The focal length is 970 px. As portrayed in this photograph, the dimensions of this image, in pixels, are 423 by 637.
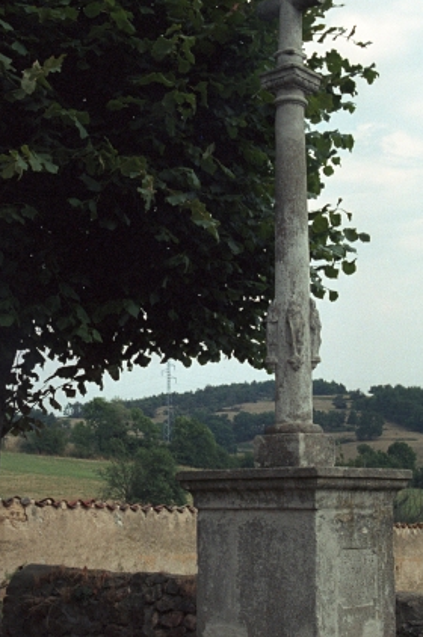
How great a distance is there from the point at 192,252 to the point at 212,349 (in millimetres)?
1257

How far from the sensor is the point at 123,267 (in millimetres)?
8480

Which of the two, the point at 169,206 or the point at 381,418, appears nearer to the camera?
the point at 169,206

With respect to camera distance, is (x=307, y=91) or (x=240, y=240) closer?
(x=307, y=91)

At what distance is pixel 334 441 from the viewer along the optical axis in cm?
622

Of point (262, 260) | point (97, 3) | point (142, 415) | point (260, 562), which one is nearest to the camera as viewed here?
point (260, 562)

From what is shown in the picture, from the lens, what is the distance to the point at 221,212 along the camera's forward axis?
27.5 ft

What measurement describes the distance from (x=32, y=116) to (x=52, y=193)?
868mm

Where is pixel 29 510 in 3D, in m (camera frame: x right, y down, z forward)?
(-2.64, 2.80, 14.12)

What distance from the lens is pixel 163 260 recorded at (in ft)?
26.9

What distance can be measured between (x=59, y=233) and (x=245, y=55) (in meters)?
2.17

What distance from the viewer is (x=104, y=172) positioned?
761cm

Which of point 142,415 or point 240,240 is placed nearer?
point 240,240

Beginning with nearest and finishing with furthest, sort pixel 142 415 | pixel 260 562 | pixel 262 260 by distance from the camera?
1. pixel 260 562
2. pixel 262 260
3. pixel 142 415

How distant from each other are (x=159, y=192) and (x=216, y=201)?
0.66 meters

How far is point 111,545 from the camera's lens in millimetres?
15238

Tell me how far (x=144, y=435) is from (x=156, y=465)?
59.9 ft

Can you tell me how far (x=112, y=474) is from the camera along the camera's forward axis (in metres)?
33.2

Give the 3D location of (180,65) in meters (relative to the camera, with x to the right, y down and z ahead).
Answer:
(-0.23, -1.93, 7.61)

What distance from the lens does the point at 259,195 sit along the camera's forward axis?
28.4 ft

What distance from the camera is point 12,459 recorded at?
40048mm

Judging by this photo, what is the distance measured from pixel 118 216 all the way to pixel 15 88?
1333mm

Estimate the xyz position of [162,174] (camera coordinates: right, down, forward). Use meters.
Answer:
(-0.38, -1.12, 7.72)
